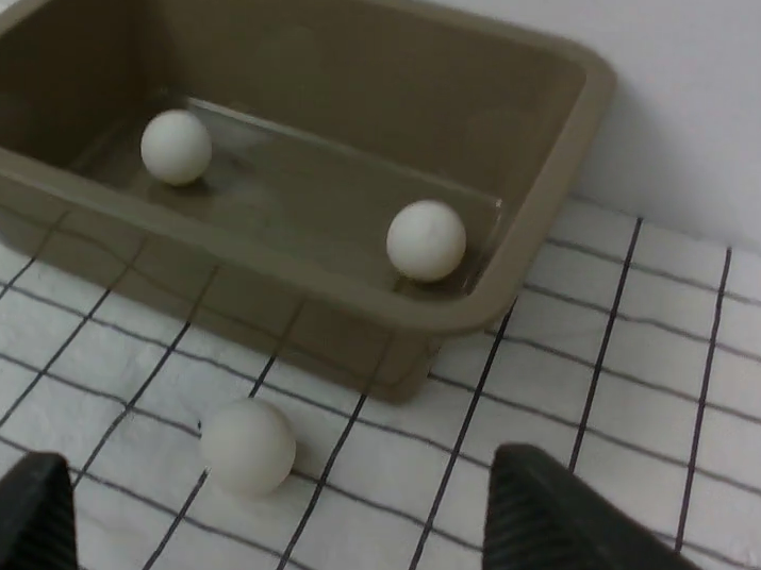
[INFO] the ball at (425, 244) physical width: 0.040 meters
